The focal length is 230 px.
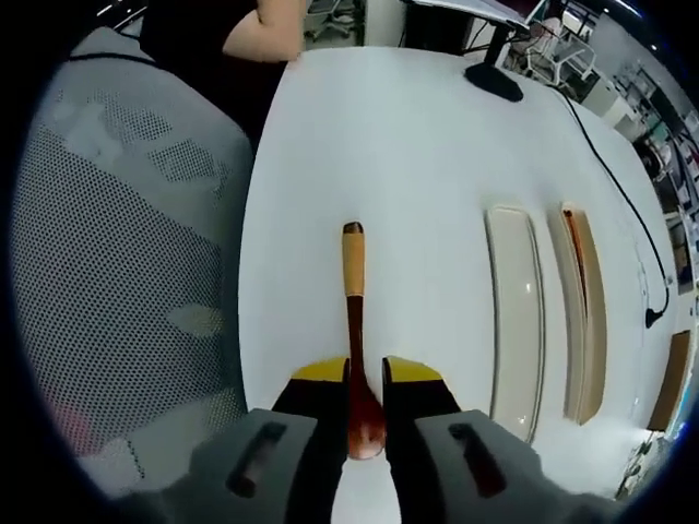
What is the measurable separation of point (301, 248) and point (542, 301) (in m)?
0.215

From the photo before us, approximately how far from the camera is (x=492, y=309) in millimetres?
158

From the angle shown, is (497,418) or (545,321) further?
(545,321)

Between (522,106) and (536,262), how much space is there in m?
0.277

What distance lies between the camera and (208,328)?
0.543 feet

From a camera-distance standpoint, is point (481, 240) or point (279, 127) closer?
point (481, 240)

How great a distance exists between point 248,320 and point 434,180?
0.193m

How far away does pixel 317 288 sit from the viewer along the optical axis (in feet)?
0.536

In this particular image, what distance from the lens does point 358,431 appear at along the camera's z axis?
13.0 centimetres

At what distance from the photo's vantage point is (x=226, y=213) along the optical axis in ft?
0.699

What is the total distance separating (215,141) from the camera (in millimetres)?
201

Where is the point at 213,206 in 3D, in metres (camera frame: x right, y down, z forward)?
(-0.152, -0.050, 0.199)

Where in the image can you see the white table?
(415, 164)

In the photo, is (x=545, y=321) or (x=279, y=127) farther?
(x=279, y=127)

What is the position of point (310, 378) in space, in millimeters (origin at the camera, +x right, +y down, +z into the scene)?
(-21, 51, 83)

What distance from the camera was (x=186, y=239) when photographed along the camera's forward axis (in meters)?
0.164

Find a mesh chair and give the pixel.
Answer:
(120,273)

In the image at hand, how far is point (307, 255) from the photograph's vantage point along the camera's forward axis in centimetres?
17.1

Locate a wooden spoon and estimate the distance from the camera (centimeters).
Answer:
(352, 286), 15.8 centimeters

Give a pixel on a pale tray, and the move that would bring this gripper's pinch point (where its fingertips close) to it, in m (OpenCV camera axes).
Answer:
[516, 317], offset (0.117, -0.004, 0.028)

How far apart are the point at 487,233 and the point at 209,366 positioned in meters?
0.270
